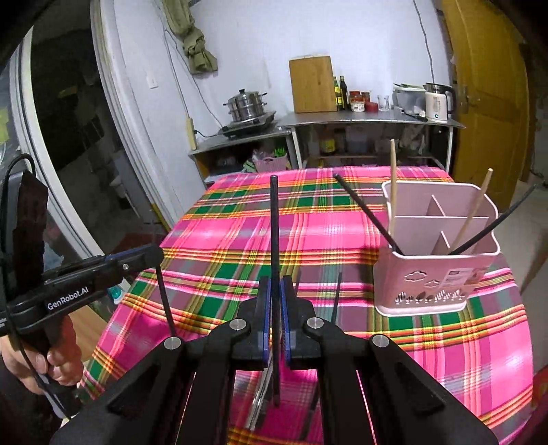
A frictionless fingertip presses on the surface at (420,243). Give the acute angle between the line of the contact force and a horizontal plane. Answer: 3 degrees.
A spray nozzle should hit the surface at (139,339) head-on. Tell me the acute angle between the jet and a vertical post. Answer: 0 degrees.
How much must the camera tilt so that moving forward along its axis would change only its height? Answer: 54 degrees.
